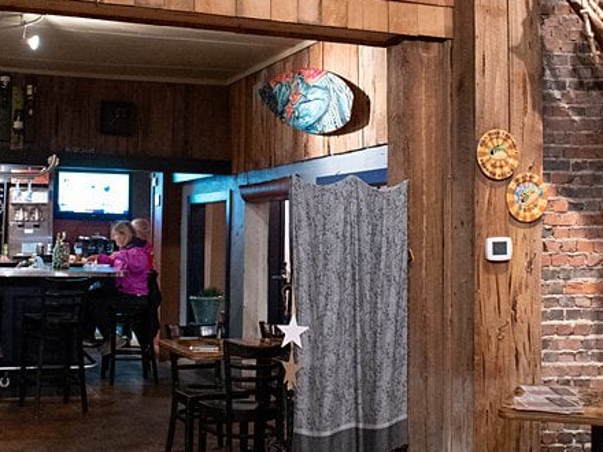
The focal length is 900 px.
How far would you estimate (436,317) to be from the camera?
203 inches

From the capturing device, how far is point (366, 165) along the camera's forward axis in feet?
23.8

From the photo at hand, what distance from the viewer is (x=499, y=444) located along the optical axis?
16.5 ft

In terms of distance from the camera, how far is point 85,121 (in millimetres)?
10143

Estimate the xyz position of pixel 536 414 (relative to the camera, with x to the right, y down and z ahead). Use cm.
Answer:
(103, 82, 410)

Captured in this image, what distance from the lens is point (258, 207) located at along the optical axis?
10.2m

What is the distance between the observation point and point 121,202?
502 inches

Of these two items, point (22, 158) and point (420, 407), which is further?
point (22, 158)

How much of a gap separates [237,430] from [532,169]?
137 inches

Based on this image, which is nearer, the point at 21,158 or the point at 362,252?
the point at 362,252

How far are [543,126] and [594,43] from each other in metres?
0.54

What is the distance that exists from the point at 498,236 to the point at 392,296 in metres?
0.67

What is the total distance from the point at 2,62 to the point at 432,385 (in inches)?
257

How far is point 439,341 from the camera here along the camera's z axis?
16.9 feet

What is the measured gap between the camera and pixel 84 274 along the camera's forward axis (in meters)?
8.76

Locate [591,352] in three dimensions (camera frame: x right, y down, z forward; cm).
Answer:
(163, 71, 522)

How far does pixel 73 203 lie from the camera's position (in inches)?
487

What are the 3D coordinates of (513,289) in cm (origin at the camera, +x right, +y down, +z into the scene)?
(116, 34, 504)

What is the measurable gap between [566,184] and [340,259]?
1402 millimetres

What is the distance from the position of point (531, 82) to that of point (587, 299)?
1.27 metres
